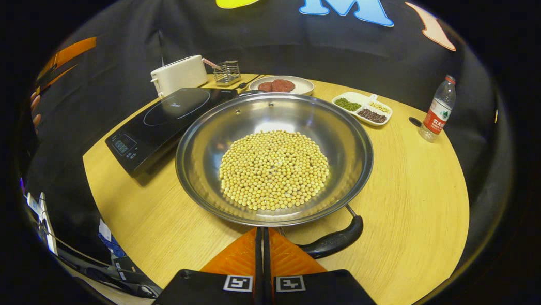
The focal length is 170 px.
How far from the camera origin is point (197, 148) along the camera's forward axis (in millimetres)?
239

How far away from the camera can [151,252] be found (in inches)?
5.94

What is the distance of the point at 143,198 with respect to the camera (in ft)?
0.735

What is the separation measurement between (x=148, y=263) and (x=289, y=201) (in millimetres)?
240

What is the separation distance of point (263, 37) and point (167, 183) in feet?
2.353

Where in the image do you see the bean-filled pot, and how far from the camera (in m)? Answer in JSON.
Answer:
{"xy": [274, 157], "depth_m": 0.265}

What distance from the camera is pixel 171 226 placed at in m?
0.190

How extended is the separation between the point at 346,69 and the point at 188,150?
24.58 inches

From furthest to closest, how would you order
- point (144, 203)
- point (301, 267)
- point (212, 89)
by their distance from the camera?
1. point (212, 89)
2. point (144, 203)
3. point (301, 267)

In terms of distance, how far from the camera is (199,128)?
0.251 m

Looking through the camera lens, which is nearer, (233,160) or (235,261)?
(235,261)

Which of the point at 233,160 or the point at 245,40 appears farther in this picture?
the point at 245,40

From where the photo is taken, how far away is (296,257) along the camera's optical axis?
0.089m

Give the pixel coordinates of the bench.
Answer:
(422,193)

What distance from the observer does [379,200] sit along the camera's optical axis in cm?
20.7

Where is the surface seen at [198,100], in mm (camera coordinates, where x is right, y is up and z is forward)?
(-190, 160, 393)

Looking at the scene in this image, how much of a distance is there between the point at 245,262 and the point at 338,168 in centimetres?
19.4

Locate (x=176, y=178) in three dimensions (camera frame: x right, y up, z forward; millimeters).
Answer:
(-167, -52, 260)

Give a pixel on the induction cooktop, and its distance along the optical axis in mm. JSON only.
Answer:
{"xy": [166, 120], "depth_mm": 325}

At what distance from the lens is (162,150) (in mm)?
264
